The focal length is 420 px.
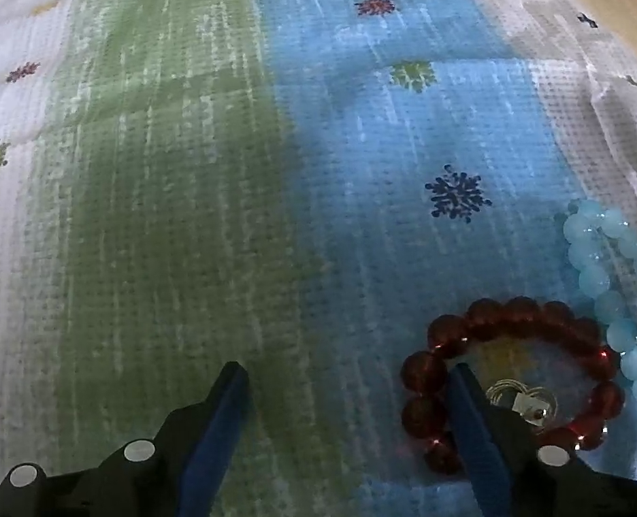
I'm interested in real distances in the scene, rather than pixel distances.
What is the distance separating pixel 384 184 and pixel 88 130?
0.121 meters

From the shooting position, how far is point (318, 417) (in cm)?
11.1

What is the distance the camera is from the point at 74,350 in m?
0.112

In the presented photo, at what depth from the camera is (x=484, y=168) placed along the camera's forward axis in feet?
0.478

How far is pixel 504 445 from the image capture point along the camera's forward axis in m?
0.075

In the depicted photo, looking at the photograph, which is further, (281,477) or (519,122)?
(519,122)

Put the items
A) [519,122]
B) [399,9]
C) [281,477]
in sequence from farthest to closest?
[399,9], [519,122], [281,477]

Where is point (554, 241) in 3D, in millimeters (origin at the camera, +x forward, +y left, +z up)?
(135, -86, 7)

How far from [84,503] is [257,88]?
15.1 cm

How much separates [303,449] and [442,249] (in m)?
0.076

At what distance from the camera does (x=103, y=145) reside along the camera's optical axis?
0.145 metres

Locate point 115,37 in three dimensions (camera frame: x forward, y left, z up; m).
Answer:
(0.171, 0.103, 0.111)

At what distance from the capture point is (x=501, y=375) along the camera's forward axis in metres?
0.118

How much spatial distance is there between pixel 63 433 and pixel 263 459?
0.062 meters

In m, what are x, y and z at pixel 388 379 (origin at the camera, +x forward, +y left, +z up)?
(0.117, -0.020, -0.035)

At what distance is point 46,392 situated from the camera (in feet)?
0.345

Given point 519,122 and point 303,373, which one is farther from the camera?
point 519,122

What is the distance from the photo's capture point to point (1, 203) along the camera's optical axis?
132mm

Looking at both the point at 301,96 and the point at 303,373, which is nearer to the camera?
the point at 303,373

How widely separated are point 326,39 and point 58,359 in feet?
0.547

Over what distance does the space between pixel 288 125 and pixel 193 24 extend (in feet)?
0.277

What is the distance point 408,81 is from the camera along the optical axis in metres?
0.161

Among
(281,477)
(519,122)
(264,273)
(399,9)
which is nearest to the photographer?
(281,477)
